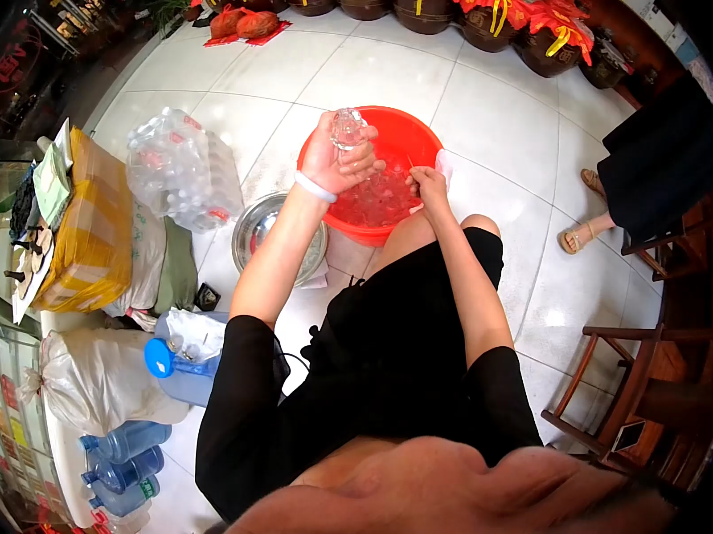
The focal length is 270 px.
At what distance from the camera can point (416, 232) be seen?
490 mm

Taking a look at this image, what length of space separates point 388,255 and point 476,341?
0.24 m

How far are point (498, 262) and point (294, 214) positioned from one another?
38.1cm

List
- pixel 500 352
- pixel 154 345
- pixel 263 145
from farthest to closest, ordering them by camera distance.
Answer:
pixel 263 145 > pixel 154 345 > pixel 500 352

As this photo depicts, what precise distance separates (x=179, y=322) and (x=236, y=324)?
14.81 inches

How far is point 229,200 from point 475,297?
2.830ft

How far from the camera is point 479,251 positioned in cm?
47.1

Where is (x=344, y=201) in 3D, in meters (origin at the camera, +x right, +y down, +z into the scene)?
(-0.037, -0.202, 0.826)

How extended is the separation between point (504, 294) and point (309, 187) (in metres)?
0.78

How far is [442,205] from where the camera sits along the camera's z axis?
1.422ft

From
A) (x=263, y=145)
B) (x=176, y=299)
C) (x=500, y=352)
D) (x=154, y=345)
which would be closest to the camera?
(x=500, y=352)

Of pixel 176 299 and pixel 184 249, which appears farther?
pixel 184 249

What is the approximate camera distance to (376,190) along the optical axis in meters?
0.80

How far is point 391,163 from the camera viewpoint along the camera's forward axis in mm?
793

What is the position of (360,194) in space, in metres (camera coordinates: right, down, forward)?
(0.013, -0.221, 0.812)

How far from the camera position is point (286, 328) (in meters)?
0.87

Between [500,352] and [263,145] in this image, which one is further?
[263,145]

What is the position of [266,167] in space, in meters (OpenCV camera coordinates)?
(-0.351, -0.396, 0.989)

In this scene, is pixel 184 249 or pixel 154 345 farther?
pixel 184 249

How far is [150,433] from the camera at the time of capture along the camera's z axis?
2.197 feet

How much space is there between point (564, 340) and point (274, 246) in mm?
1036

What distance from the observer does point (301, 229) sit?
338mm

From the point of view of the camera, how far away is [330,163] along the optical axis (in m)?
0.32
